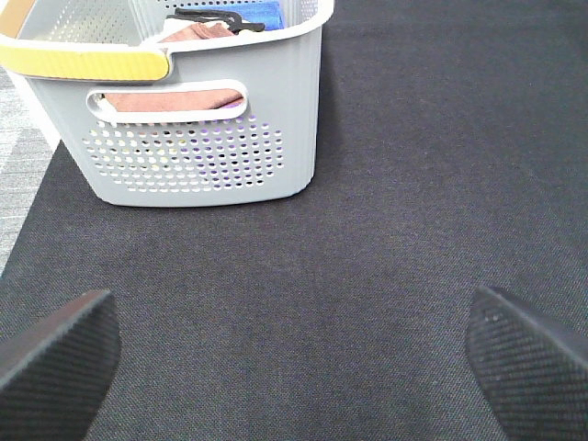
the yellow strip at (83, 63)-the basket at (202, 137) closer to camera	the yellow strip
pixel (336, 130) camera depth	505 mm
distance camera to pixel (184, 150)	372 mm
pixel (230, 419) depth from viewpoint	320 mm
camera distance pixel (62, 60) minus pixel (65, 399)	205 mm
